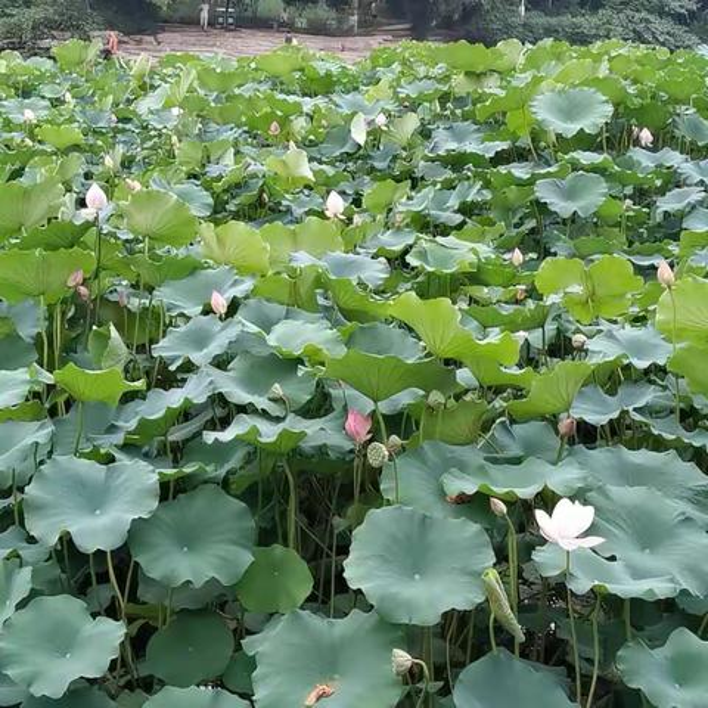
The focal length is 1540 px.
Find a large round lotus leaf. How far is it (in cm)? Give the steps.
Pixel: (418, 564)
Edge pixels: (347, 559), (493, 564)
Size in pixels = √((493 − 347)² + (564 − 559)²) = 146 px
Physical size ≈ 39.5 cm
Depth = focal length × physical size / size in pixels = 1540 × 39.5 / 146 = 416.6 cm
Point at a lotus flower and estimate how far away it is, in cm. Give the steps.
Pixel: (568, 525)
Edge pixels: (534, 512), (604, 539)
Size in pixels = √((604 − 534)² + (539 − 512)²) = 75 px
Physical size ≈ 19.1 cm
Depth = focal length × physical size / size in pixels = 1540 × 19.1 / 75 = 392.2 cm
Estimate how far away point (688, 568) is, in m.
4.124
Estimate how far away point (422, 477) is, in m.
4.510
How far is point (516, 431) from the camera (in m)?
4.786
